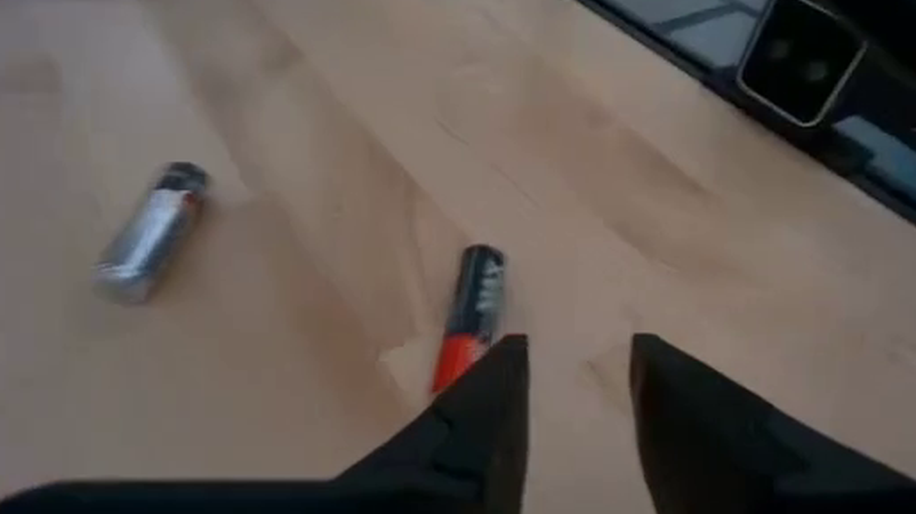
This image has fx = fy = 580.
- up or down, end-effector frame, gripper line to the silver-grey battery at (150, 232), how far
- up: 0.5 centimetres
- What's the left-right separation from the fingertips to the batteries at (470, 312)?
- left: 2.4 centimetres
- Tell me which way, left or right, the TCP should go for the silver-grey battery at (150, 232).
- left
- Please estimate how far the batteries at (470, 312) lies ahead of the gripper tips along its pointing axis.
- 5.0 centimetres
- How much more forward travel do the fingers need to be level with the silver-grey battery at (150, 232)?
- 6.6 centimetres
